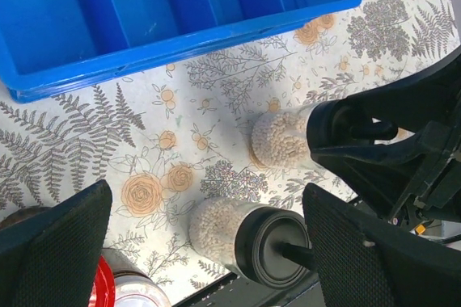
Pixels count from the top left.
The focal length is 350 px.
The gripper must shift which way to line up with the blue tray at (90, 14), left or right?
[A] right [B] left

[B]

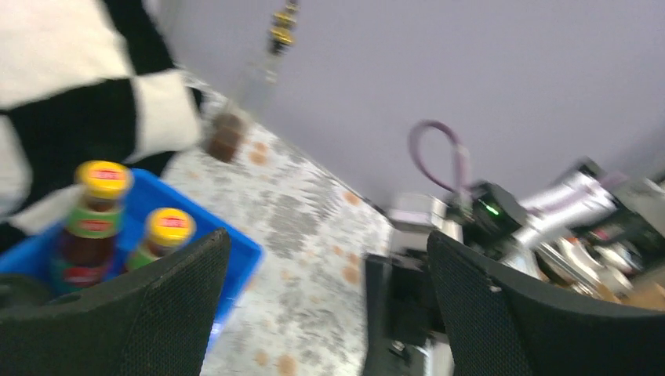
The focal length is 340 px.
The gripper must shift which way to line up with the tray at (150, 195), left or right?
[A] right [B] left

[B]

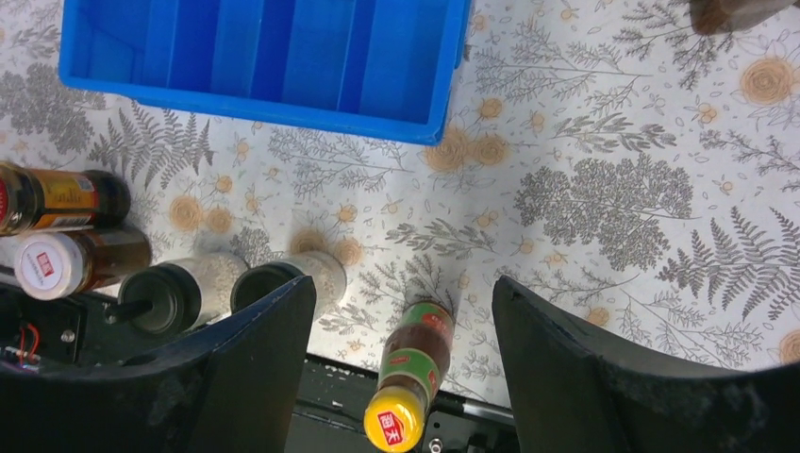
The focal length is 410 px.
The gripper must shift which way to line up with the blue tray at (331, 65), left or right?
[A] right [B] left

[B]

